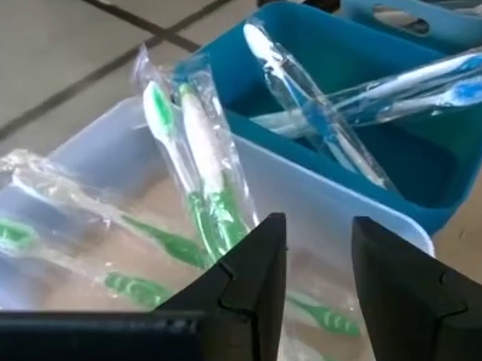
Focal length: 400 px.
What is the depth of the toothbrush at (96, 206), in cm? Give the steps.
Physical size ≈ 9.7 cm
Edge pixels: (14, 171), (204, 254)
Size in the image = √((204 - 14)² + (254 - 171)²) = 207 px
Distance = focal length · physical size / size in the image = 400 · 9.7 / 207 = 18.7 cm
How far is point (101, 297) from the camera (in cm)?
18.1
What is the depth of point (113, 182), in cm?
21.4
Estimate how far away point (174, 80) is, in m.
0.219
